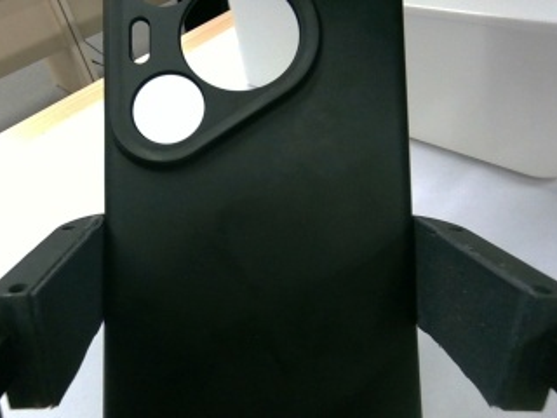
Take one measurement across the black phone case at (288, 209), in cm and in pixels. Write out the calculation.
Real span ≈ 6.9 cm
Edges: (107, 209), (409, 209)
Span in the image = 409 − 107 = 302 px
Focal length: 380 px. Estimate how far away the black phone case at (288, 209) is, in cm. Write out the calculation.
Depth = focal length × real span ÷ span in the image = 380 × 6.9 ÷ 302 = 8.7 cm
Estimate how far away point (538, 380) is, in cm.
5.9
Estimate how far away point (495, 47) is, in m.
0.201
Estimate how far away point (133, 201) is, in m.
0.083
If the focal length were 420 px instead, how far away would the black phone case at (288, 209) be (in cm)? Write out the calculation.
Depth = focal length × real span ÷ span in the image = 420 × 6.9 ÷ 302 = 9.6 cm
